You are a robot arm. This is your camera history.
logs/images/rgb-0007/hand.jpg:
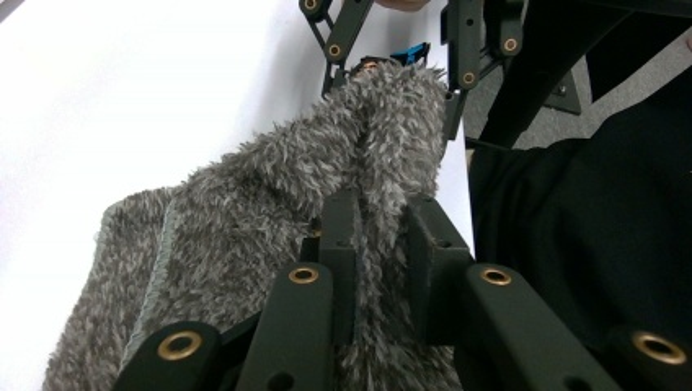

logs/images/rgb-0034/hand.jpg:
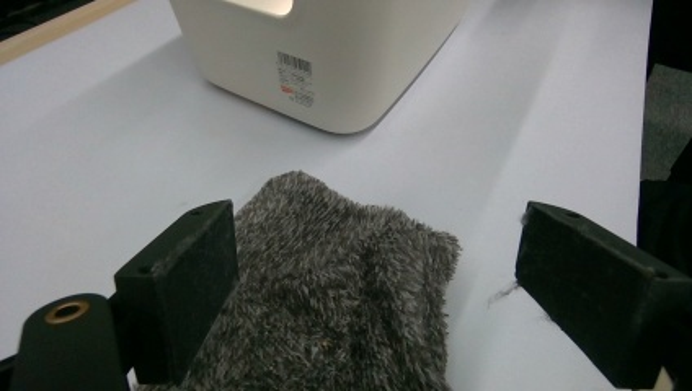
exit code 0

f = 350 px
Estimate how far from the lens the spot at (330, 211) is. 20.7 centimetres
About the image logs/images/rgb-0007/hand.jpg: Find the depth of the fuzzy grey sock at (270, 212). 11.2 centimetres
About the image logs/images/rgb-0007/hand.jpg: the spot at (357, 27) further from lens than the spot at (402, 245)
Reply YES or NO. YES
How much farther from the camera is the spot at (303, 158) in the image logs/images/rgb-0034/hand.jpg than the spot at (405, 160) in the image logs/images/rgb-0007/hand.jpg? 15.4 centimetres
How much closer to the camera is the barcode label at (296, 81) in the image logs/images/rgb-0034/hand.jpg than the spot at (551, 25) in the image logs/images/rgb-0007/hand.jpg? 13.8 centimetres
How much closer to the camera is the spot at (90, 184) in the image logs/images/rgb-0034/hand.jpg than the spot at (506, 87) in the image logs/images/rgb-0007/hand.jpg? 22.5 centimetres
